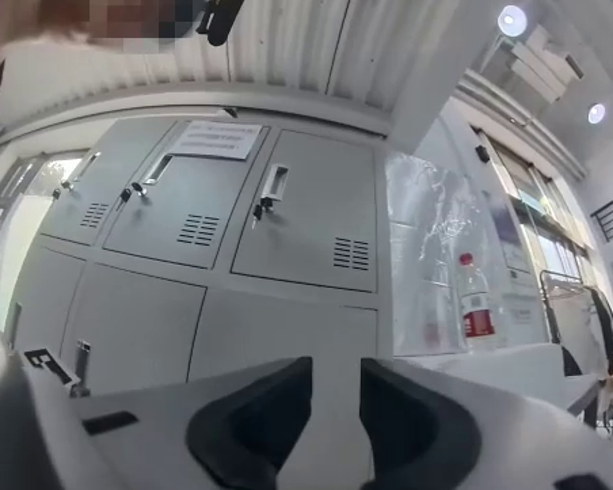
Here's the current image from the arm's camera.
Find the distance between the spot @ x=214, y=140 and the camera. Report lengths in m. No need to be exact. Just the number. 0.49
Is the spot at pixel x=213, y=375 farther from the camera than the spot at pixel x=429, y=341? Reply YES or NO. NO
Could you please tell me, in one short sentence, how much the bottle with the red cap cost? I can't tell the bottle's price from the photo.
Who's closer to the camera, the spot at pixel x=273, y=160 or the spot at pixel x=475, y=189? spot at pixel x=273, y=160
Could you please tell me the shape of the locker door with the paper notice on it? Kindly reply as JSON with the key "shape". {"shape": "rectangular"}
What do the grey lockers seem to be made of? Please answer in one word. Metal
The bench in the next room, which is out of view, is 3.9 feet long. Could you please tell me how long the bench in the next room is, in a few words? 3.9 feet long
